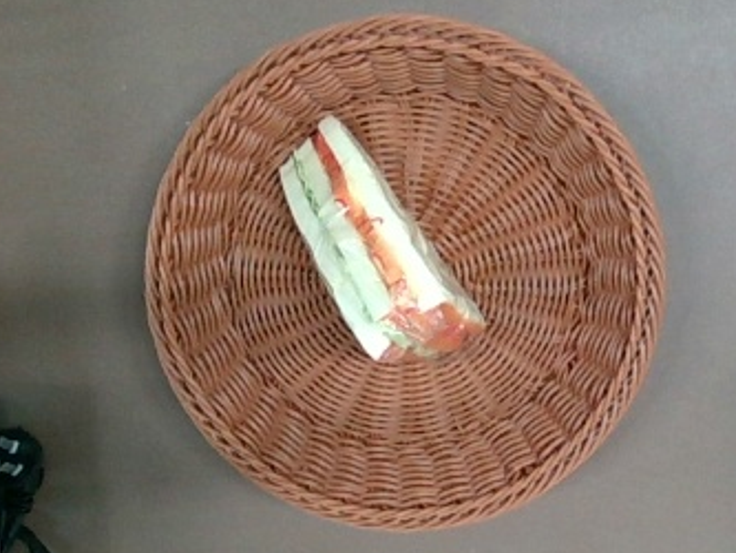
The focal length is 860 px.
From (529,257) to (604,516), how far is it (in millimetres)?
186

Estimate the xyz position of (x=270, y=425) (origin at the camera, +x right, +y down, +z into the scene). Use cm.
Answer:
(-6.0, 9.3, 53.3)

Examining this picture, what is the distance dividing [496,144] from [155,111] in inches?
8.06

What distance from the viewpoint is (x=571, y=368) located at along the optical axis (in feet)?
1.701

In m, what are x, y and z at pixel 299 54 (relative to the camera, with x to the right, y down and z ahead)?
(-0.036, -0.117, 0.472)

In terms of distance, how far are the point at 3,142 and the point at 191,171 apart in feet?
0.457

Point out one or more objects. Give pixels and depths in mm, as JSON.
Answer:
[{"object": "sandwich", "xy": [374, 244], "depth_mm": 437}, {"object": "round reddish-brown basket", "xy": [535, 319], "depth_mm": 524}]

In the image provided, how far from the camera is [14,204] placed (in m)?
0.550

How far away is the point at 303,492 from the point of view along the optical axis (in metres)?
0.513

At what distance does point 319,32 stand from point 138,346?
0.230m

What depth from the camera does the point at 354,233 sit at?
0.446 meters

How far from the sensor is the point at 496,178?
51.2 cm

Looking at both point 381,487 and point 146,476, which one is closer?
point 381,487

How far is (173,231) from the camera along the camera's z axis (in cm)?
49.2

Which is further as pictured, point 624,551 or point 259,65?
point 624,551

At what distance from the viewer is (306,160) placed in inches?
19.52

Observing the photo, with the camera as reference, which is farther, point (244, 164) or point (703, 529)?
point (703, 529)

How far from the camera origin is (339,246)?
1.471 feet
